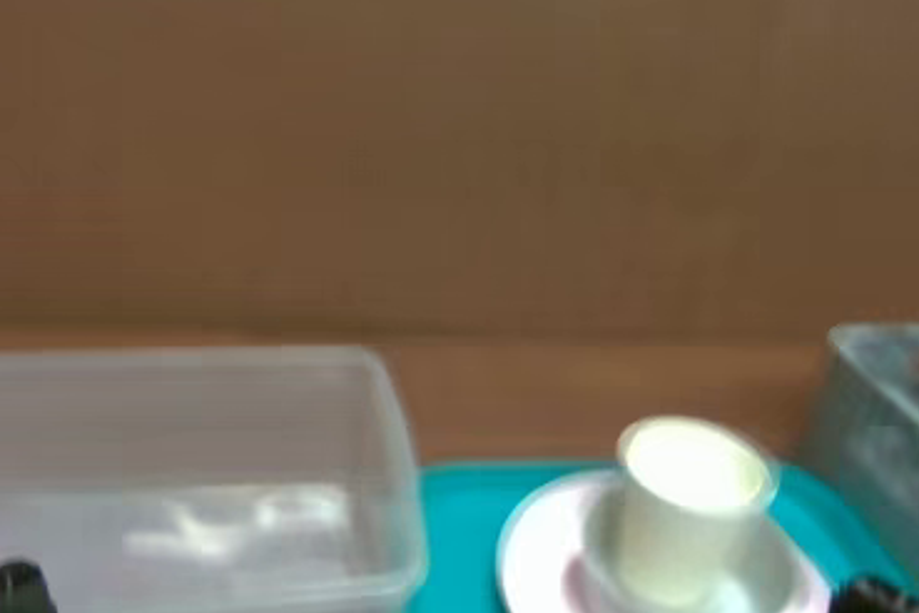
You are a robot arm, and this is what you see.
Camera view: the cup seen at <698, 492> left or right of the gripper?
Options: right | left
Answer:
right
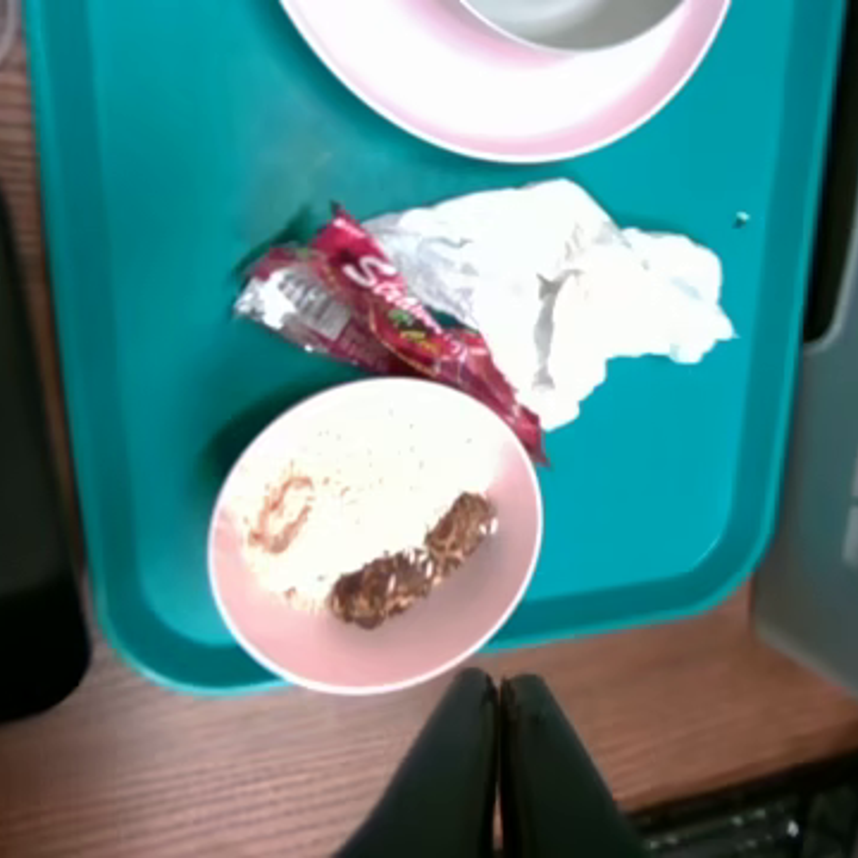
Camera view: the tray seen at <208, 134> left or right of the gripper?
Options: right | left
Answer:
left
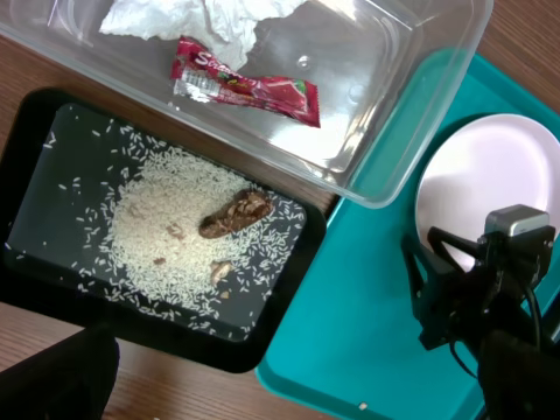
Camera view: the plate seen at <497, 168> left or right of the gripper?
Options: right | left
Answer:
right
